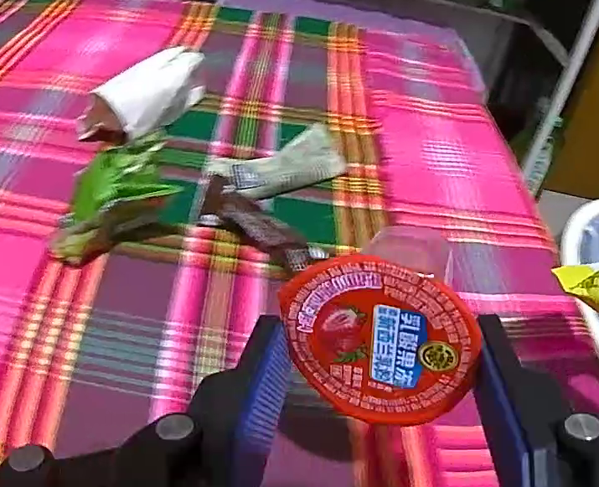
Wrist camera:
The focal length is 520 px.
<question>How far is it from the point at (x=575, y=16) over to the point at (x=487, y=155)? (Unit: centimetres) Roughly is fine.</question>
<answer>Best guess: 91 centimetres.</answer>
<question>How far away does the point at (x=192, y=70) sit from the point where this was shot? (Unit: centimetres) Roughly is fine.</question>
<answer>31 centimetres from the camera.</answer>
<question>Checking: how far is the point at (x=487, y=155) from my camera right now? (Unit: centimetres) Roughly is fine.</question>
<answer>35 centimetres, roughly.</answer>
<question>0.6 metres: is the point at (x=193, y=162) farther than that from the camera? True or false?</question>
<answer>False.</answer>
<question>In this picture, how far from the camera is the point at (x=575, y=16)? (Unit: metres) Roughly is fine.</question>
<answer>0.97 metres.</answer>
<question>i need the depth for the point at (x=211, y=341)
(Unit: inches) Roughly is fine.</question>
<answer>Maybe 8 inches.</answer>
